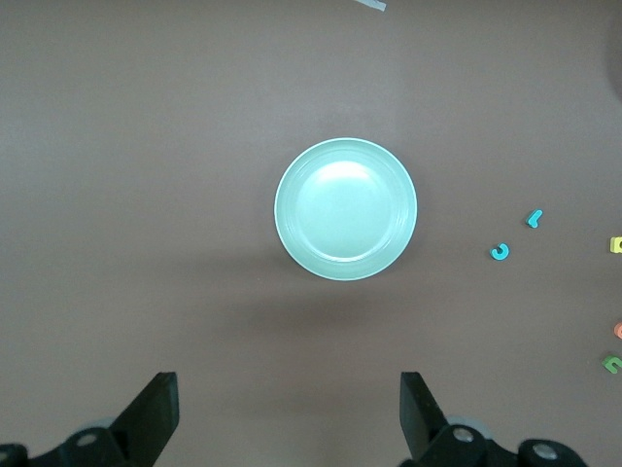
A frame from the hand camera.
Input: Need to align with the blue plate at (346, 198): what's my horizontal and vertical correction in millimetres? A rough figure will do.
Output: 56 mm to the right, 84 mm up.
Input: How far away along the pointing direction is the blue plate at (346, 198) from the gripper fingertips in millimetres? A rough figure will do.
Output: Around 379 mm.
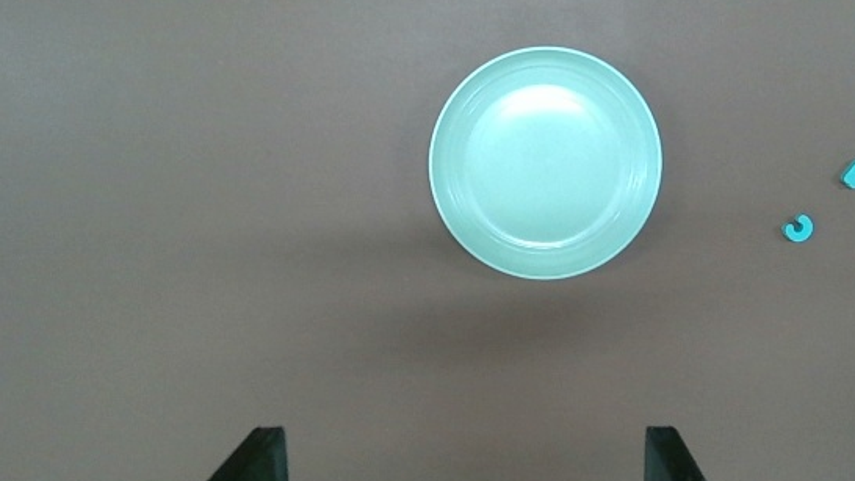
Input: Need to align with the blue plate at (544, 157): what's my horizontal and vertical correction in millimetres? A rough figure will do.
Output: 43 mm to the right, 76 mm up.
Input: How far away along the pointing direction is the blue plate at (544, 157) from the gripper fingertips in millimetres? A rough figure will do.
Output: Around 374 mm.
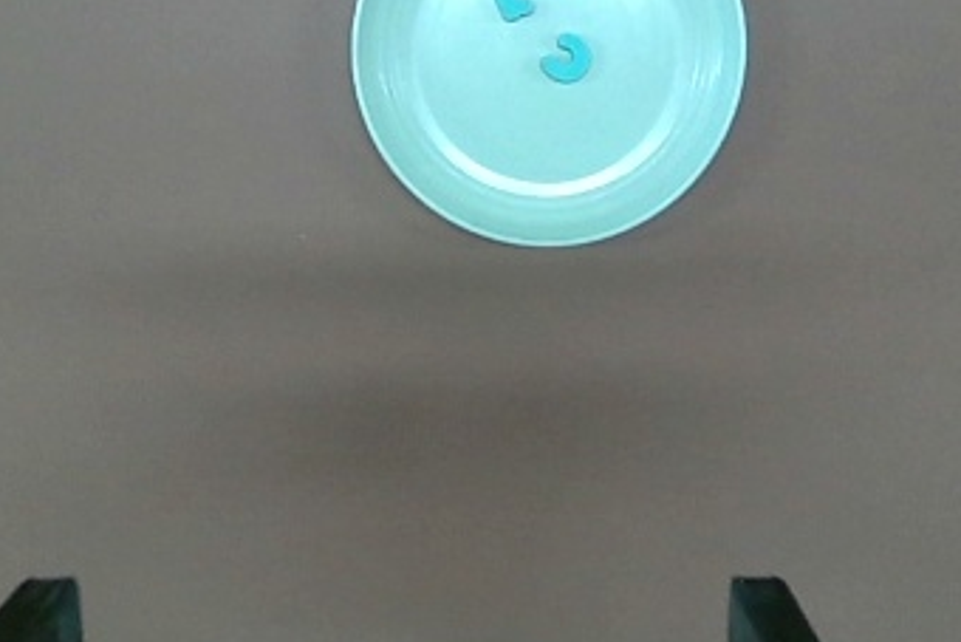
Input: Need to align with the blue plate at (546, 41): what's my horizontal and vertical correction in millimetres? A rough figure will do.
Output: 45 mm to the right, 102 mm up.
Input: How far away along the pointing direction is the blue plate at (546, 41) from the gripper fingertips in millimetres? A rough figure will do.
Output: Around 410 mm.
